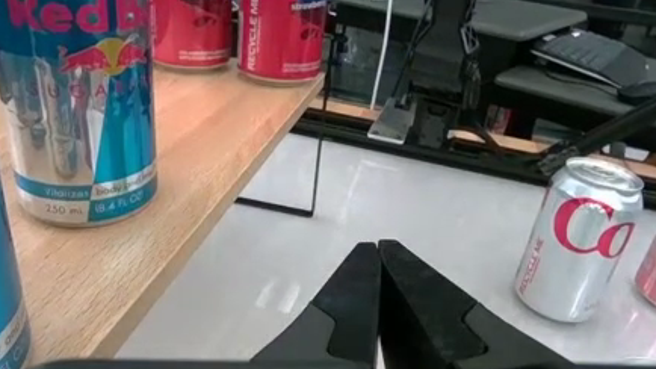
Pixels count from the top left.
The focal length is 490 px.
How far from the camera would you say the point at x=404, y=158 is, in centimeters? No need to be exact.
65
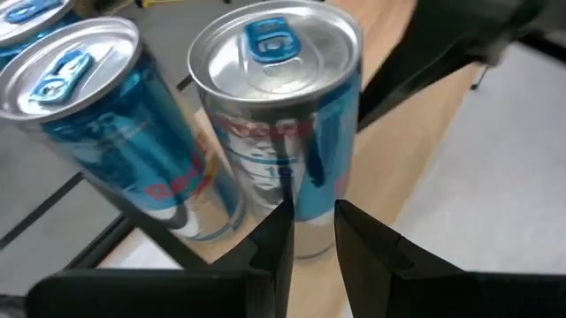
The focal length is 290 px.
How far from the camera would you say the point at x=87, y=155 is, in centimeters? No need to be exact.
10
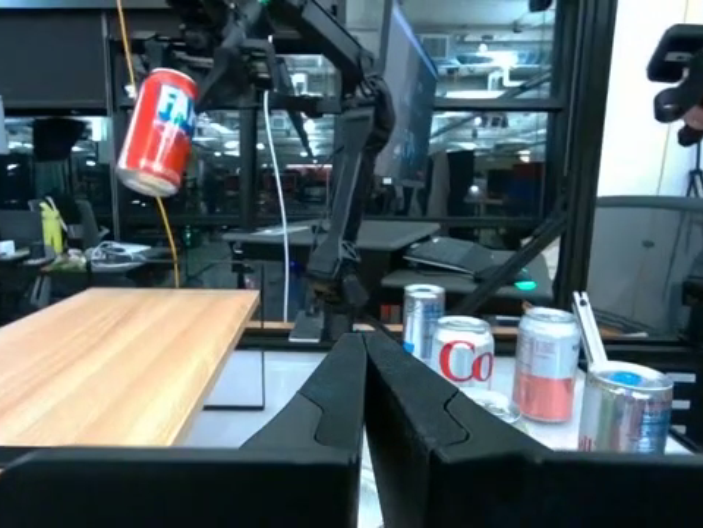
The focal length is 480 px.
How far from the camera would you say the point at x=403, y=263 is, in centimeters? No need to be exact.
115
